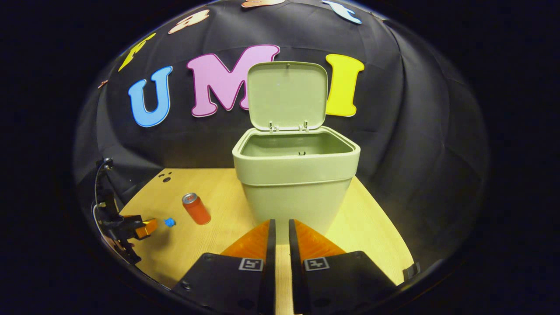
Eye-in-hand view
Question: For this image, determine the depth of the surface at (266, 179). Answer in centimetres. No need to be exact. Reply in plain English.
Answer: Depth: 19 cm.

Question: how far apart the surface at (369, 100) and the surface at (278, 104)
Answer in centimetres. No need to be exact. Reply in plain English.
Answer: 42 cm or so.

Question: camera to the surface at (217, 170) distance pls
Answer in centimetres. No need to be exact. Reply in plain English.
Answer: Roughly 70 cm from the viewpoint.

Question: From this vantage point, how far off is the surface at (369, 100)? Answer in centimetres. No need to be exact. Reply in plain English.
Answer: Roughly 45 cm from the viewpoint.

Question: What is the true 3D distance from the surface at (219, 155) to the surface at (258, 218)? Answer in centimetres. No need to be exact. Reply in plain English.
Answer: 49 cm

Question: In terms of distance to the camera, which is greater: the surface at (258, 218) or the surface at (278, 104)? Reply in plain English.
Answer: The surface at (278, 104) is the more distant one.

